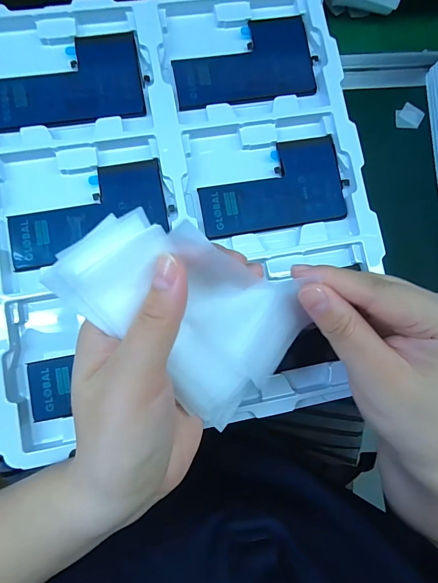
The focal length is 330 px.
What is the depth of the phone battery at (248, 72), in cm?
25.8
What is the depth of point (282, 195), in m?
0.247
